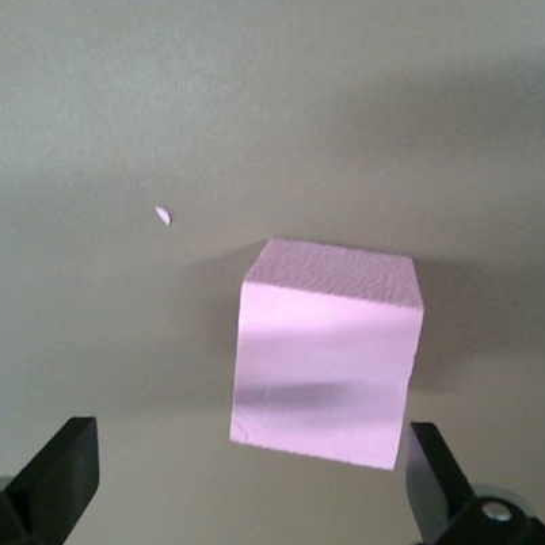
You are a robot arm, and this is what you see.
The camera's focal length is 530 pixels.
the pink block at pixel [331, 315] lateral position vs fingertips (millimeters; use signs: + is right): 25
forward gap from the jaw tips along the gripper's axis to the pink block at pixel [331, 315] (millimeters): 11
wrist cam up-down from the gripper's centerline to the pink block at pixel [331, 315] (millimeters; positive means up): 40
